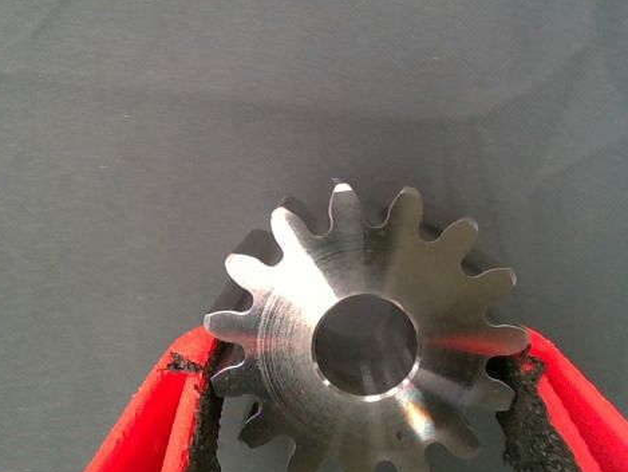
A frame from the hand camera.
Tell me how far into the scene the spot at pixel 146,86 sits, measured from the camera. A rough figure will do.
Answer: 14 cm.
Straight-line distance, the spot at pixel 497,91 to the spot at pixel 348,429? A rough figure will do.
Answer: Around 11 cm.
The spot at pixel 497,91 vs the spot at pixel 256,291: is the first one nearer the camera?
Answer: no
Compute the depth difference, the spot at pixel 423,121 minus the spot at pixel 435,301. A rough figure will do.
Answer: The spot at pixel 423,121 sits 7 cm further back.
